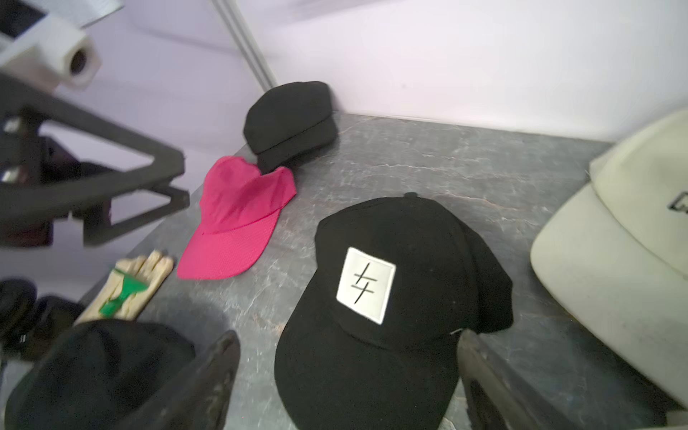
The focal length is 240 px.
the pink cap @ (244, 199) depth along approach from fingertips (centimetres) = 27.8
left or right from the gripper to the pink cap @ (244, 199) = left
lateral gap from the gripper to the black fabric baseball cap @ (409, 281) (centimetres; count right as positive) = +4.9
the black fabric baseball cap @ (409, 281) distance along gripper axis (centimetres) = 8.2
